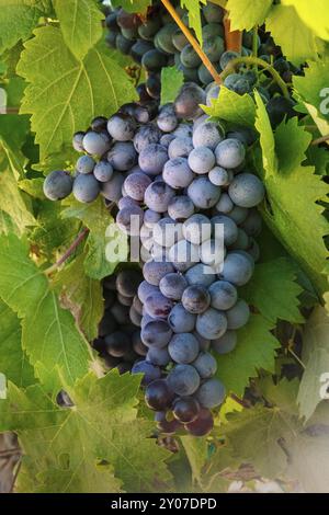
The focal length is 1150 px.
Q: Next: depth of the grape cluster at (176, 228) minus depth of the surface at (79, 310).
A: roughly -92 mm
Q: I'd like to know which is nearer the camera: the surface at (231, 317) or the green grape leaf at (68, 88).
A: the surface at (231, 317)
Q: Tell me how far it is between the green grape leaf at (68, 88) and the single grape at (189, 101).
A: roughly 110 mm
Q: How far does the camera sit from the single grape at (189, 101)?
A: roughly 593 mm
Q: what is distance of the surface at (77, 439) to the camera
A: roughly 610 mm
